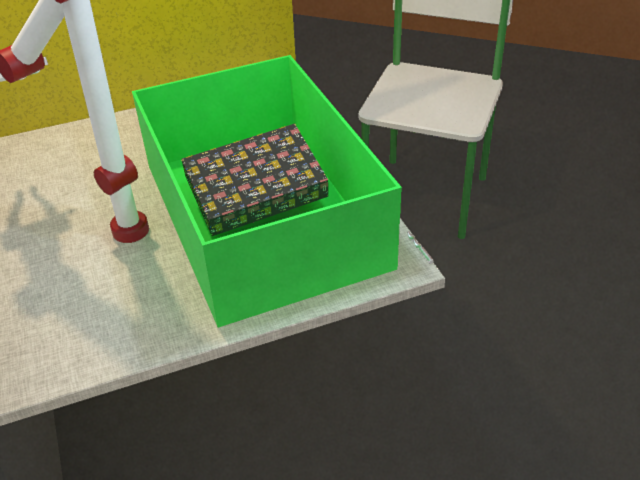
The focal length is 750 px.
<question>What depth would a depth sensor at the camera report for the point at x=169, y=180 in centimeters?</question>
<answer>155 cm</answer>
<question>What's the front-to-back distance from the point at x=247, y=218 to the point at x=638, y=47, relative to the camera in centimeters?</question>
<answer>209 cm</answer>
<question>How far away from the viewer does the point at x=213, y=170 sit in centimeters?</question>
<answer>167 cm</answer>
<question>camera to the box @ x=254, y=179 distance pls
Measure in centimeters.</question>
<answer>165 cm</answer>
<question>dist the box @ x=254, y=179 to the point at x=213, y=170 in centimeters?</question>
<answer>10 cm</answer>
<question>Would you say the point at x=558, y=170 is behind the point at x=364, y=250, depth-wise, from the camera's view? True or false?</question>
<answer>True</answer>
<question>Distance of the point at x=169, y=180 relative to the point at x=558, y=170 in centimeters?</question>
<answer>202 cm</answer>
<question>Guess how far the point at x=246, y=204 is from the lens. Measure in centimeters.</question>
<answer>161 cm</answer>
